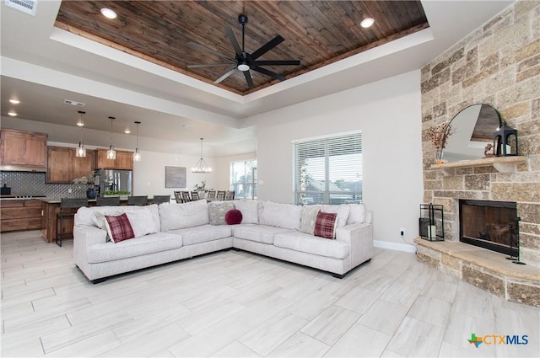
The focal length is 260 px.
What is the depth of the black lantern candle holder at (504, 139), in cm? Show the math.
Edge pixels: (505, 122), (505, 156)
Physical size: about 37.8 cm
Size in pixels = 156 - 122 = 34 px
Depth = focal length * physical size / size in pixels = 260 * 37.8 / 34 = 289.1 cm
